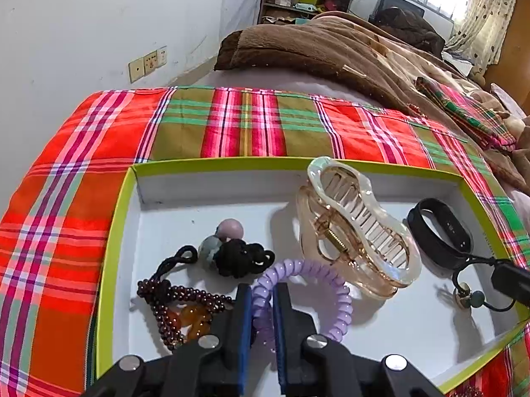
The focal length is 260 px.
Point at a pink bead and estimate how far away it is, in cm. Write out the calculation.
Location: (230, 228)
Endpoints: (216, 229), (243, 228)
Span in pixels = sqrt((243 - 216)^2 + (229 - 228)^2) = 27 px
Real span: about 1.5 cm
Distance = focal length * real span / span in pixels = 260 * 1.5 / 27 = 14.4 cm
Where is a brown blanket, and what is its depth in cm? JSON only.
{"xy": [338, 46], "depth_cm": 38.0}
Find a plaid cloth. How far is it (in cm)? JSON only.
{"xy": [59, 257], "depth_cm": 12.7}
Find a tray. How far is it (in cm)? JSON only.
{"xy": [170, 203], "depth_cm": 16.2}
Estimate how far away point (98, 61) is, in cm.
60.7
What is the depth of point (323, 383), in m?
0.062
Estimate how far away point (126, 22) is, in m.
0.613
